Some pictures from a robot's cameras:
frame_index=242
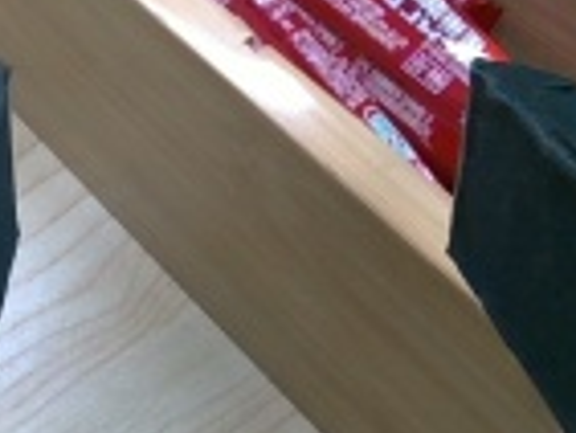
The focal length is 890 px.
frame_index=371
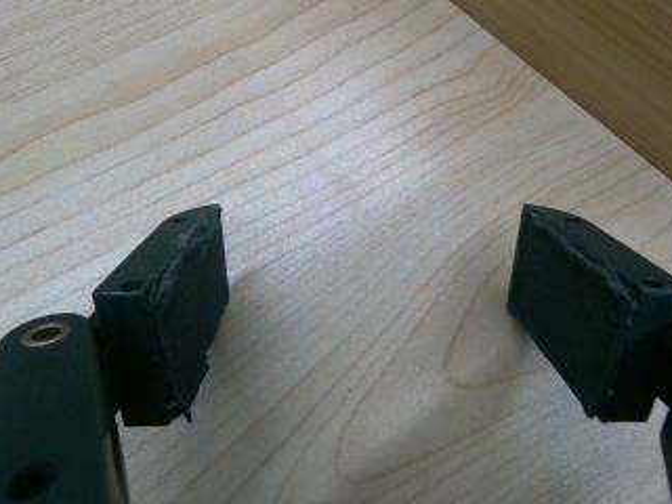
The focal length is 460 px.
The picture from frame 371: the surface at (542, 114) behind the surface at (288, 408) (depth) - 32 millimetres.
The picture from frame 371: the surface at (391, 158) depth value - 121 millimetres.
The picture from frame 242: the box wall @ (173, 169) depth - 183 millimetres.
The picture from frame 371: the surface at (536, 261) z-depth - 86 millimetres.
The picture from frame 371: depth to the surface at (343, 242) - 111 millimetres.
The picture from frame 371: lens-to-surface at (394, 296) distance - 106 millimetres.
